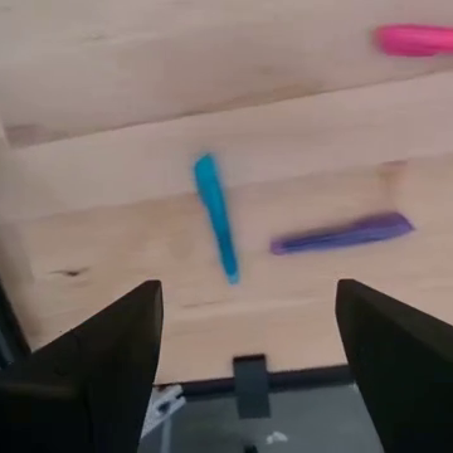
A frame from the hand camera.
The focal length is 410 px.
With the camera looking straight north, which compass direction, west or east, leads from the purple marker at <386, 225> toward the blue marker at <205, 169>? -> West
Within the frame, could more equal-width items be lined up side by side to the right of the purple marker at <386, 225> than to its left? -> No
